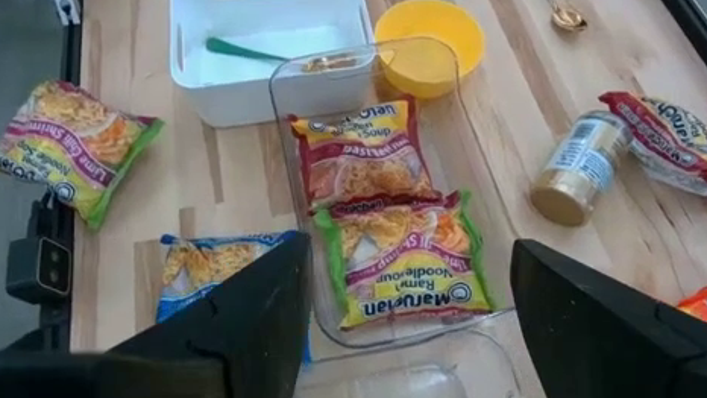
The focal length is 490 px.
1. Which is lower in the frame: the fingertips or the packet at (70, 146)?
The fingertips
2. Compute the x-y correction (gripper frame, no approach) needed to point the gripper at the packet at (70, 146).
Left 11.3 inches / down 3.1 inches
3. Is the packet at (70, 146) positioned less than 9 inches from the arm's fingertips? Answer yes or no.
No
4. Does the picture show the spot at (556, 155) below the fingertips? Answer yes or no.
No
